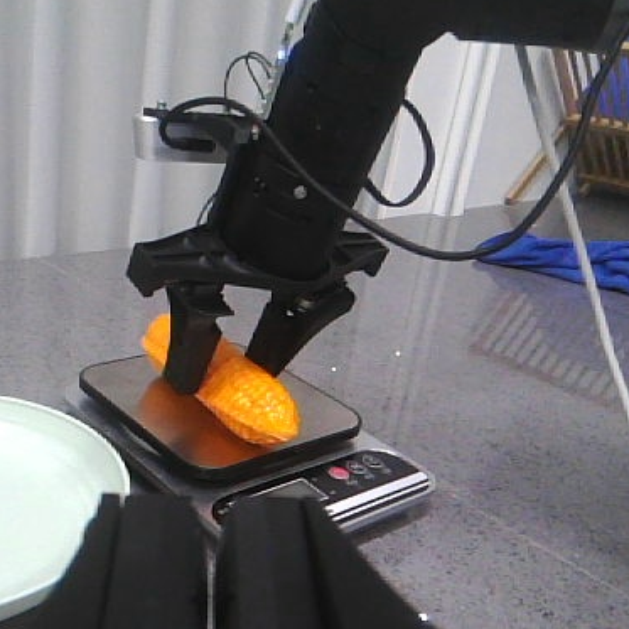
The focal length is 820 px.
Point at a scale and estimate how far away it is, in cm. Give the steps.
Location: (176, 446)
Opposite edges: (107, 437), (426, 471)
Apparent size = sqrt((426 - 107)^2 + (471 - 437)^2) = 321 px
True size ≈ 18.4 cm
Distance from the camera = focal length * true size / apparent size = 820 * 18.4 / 321 = 47.0 cm
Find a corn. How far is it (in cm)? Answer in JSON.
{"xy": [252, 403], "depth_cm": 44.3}
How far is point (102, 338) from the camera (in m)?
0.66
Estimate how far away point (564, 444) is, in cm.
57.1
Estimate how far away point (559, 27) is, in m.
0.34
